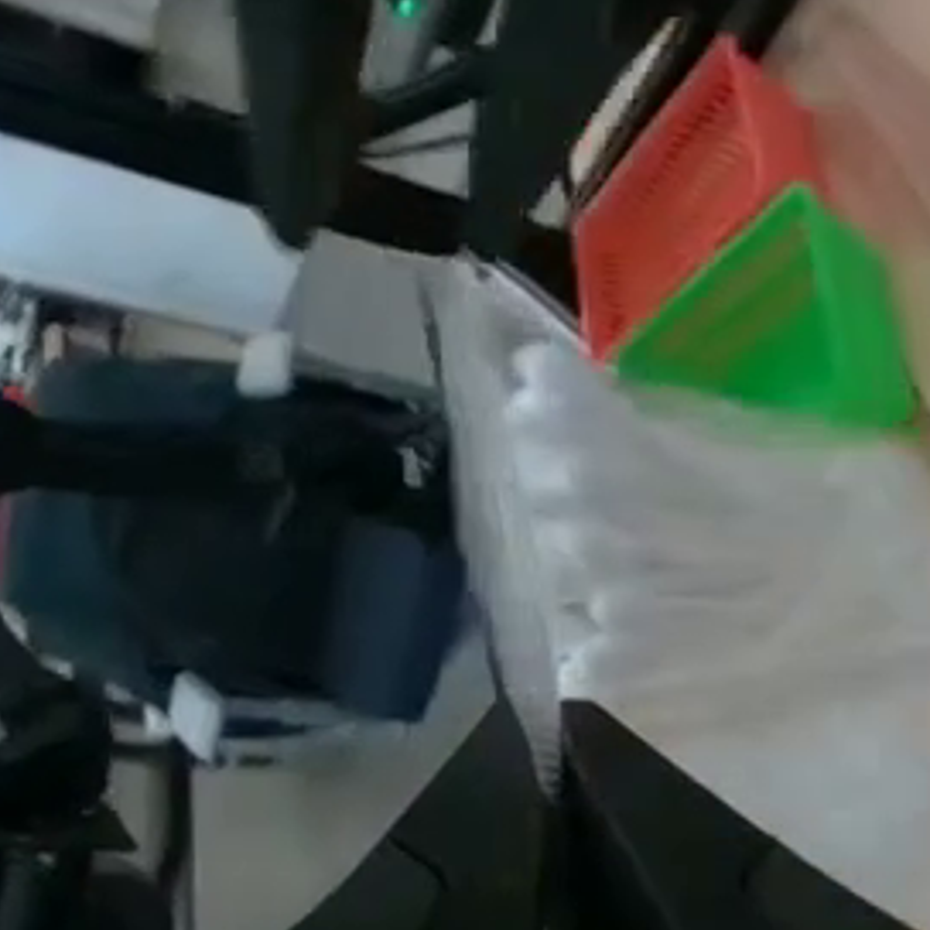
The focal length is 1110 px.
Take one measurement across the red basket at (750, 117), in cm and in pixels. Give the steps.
Actual span ~ 14.7 cm
Edge pixels: (575, 263), (791, 101)
Apparent span = sqrt((791 - 575)**2 + (263 - 101)**2) = 270 px
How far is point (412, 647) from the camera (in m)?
1.763
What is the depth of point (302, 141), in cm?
14.9
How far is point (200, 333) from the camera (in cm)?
482.9
